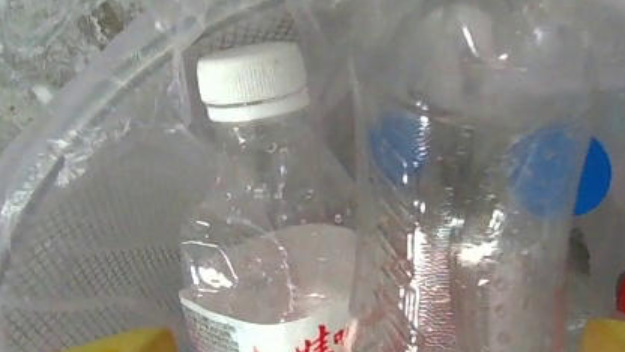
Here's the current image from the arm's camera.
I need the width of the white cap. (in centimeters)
2.2 centimeters
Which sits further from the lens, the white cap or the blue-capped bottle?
The white cap
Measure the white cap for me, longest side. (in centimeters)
3.2 centimeters
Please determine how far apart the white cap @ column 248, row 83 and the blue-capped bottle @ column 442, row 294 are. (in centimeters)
8.1 centimeters
